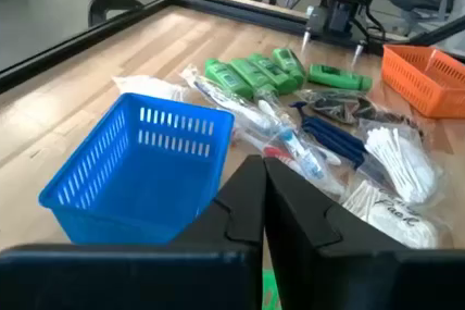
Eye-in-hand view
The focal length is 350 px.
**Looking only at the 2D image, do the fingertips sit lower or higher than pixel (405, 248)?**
In the 2D image, the fingertips appear higher than pixel (405, 248).

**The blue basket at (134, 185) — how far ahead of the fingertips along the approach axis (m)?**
About 0.184 m, forward only.

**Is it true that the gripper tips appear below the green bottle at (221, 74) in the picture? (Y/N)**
Y.

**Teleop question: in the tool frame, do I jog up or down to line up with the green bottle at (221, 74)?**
Shift down.

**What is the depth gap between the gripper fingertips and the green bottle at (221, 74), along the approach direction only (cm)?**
It's 37.7 cm.

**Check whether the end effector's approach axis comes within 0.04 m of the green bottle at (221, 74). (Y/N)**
N

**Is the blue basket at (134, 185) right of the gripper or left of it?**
Pretty sure it's left.

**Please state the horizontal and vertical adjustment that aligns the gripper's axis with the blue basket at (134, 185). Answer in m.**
It's 0.098 m left and 0.112 m down.

